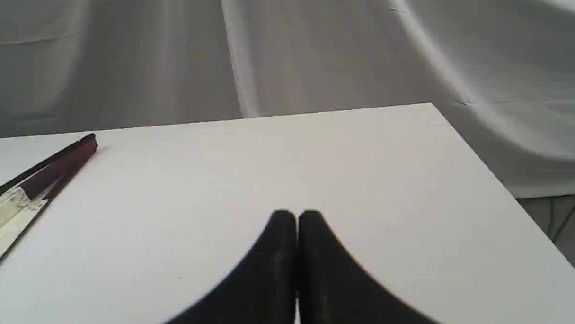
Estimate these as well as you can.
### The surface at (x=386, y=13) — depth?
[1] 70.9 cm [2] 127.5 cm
2

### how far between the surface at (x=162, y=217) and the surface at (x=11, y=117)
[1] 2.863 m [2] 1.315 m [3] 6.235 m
2

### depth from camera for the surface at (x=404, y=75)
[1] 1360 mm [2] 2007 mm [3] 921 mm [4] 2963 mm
1

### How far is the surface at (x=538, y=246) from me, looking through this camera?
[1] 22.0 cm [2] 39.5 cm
2

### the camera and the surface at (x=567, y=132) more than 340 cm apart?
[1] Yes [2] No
2

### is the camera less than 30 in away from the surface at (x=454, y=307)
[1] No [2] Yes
2

